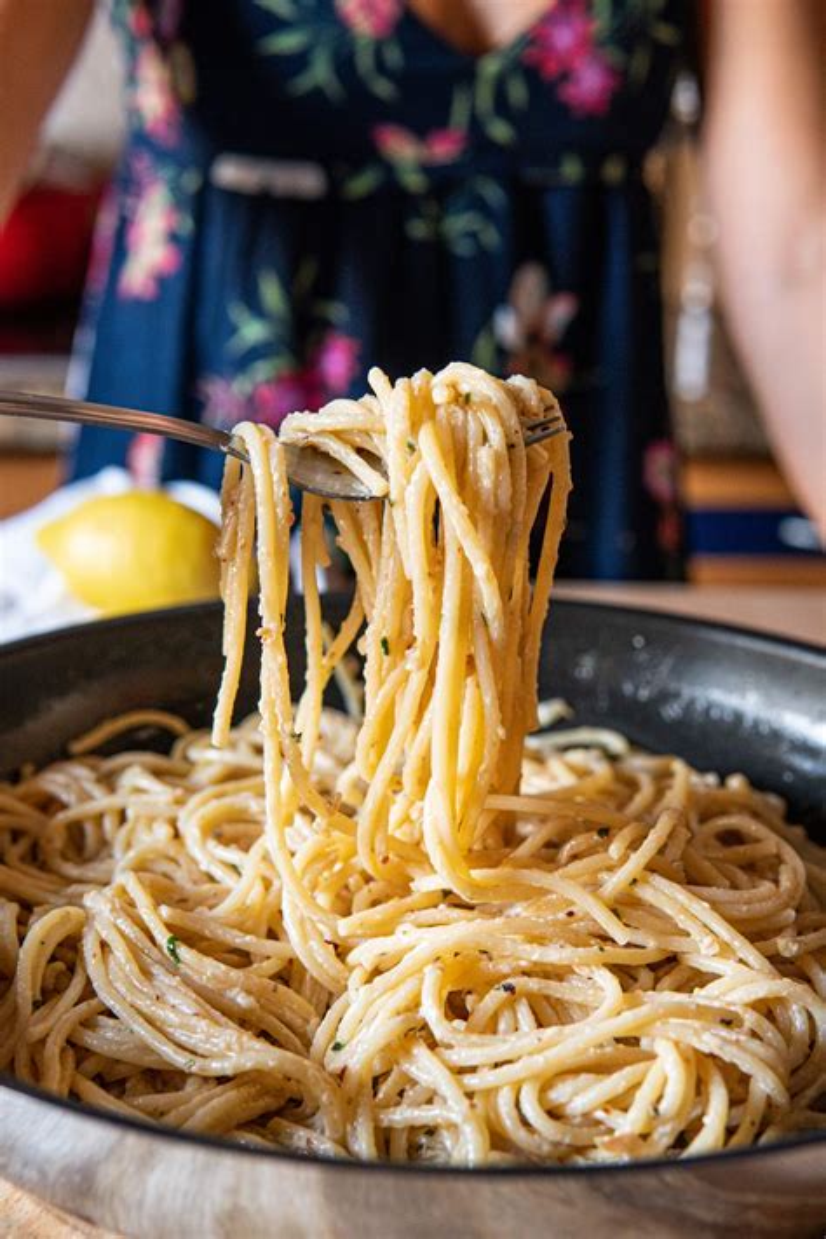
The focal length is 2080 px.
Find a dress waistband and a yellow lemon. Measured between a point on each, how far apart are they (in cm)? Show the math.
Dress waistband: at (410, 173), depth ≈ 124.1 cm
Yellow lemon: at (135, 553), depth ≈ 110.9 cm
Difference across the image ≈ 27.4 cm
Depth difference = 124.1 - 110.9 = 13.2 cm
Distance = √(difference across the image² + depth difference²) = √(27.4² + 13.2²) = 30.4 cm
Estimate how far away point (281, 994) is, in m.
0.85
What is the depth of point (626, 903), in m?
0.87
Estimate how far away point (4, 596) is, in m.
1.13
